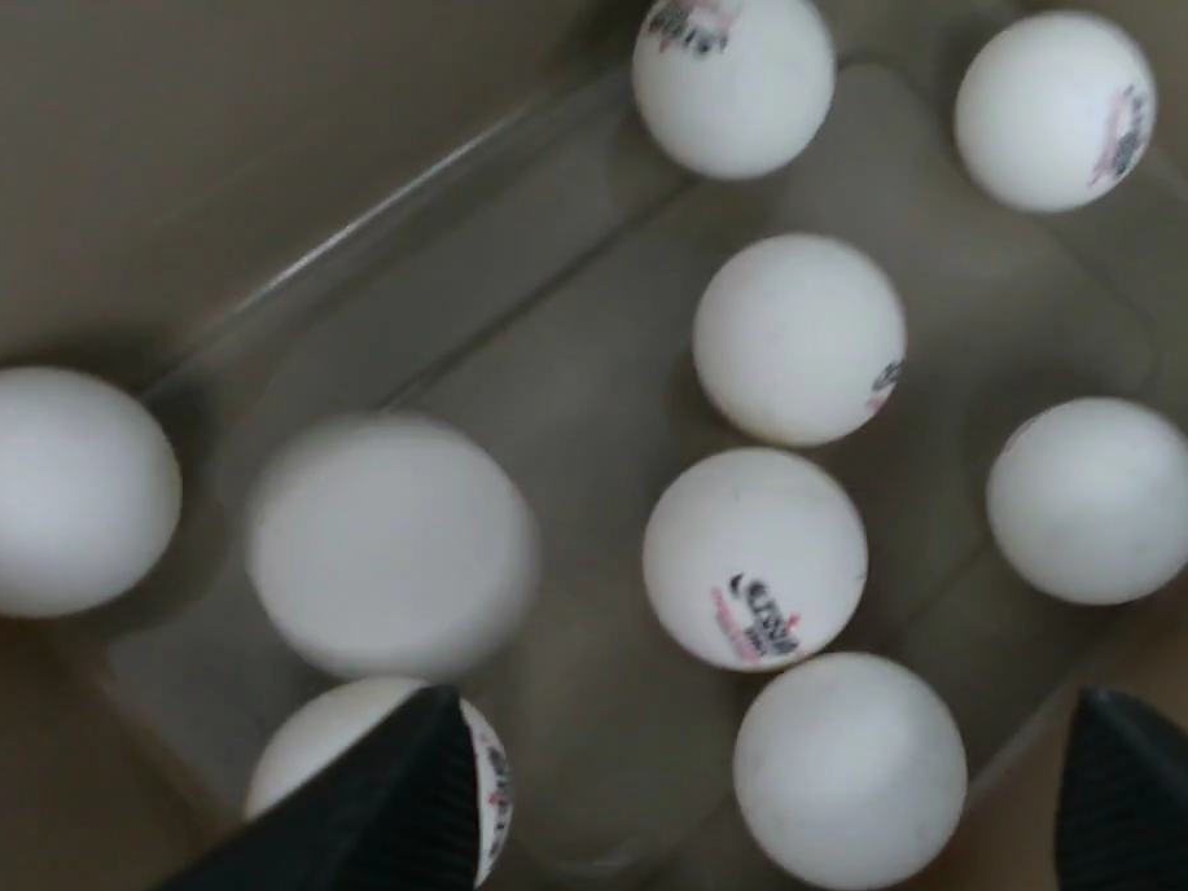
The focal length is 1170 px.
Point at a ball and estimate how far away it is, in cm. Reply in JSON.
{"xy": [1096, 500], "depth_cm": 21.4}
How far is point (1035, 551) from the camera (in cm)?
21.6
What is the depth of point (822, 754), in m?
0.193
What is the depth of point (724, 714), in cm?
22.2
